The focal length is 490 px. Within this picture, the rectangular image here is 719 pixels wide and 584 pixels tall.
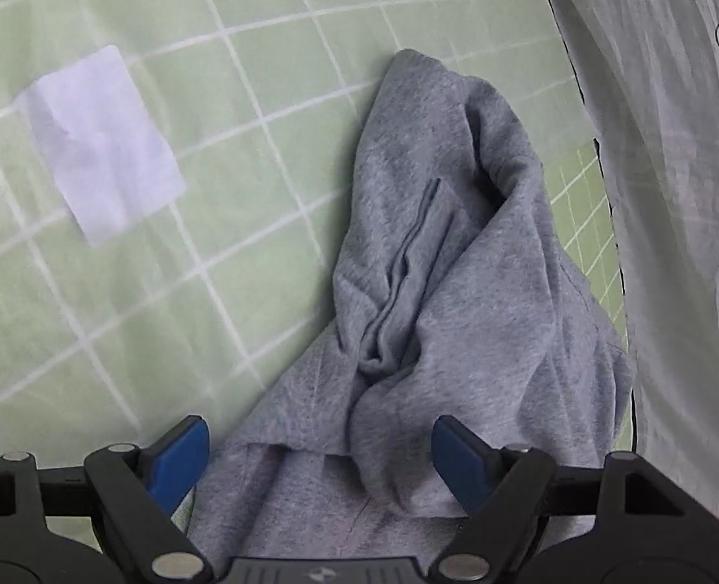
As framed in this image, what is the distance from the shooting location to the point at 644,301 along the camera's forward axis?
1.450 feet

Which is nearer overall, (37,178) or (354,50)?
(37,178)

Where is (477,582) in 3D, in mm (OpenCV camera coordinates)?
(17, 40, 57)

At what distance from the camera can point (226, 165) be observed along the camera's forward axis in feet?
0.536

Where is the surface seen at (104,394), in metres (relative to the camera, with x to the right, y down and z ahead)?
(-0.081, 0.033, 0.137)

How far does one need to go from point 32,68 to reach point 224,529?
0.548 feet

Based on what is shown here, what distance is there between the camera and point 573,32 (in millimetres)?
350

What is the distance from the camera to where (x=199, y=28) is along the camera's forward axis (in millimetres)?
152

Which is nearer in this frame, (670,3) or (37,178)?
(37,178)

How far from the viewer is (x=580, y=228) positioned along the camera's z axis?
366 mm

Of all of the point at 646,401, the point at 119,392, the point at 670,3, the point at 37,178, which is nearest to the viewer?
the point at 37,178

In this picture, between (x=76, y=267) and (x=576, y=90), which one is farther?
(x=576, y=90)

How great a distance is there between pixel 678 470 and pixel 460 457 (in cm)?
57.2

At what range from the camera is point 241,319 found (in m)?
0.170

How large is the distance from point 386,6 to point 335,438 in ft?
0.671

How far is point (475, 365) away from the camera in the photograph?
17.4 cm

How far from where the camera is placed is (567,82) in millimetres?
357

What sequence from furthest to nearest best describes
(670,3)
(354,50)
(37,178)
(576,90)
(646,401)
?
(646,401) > (576,90) > (670,3) > (354,50) > (37,178)

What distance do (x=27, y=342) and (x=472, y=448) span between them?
0.131 meters

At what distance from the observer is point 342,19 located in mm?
196

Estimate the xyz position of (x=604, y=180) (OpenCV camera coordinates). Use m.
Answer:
(0.233, -0.106, 0.408)

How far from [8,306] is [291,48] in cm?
14.4

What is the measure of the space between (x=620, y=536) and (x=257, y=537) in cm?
12.5
